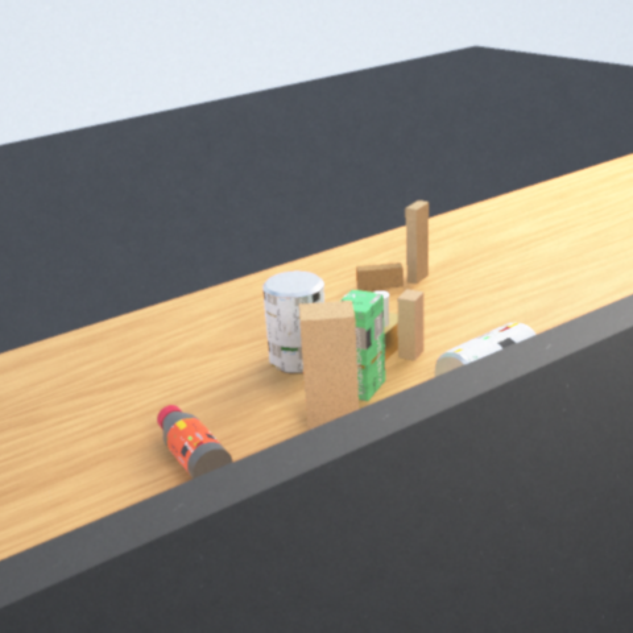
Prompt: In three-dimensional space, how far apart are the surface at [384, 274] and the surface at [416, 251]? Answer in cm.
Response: about 5.7 cm

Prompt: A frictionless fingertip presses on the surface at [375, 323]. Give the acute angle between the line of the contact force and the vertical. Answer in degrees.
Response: about 90°

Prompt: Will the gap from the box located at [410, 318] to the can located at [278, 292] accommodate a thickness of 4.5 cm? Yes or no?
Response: yes

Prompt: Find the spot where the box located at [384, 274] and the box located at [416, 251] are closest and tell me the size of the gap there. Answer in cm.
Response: about 0.7 cm

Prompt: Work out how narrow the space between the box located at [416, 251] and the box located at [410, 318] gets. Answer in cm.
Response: about 19.8 cm

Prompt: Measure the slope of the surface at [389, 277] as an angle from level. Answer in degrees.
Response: about 90°

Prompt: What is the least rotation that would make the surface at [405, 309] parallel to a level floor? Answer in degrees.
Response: about 90°

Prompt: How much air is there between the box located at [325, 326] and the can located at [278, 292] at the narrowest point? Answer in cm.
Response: about 8.5 cm

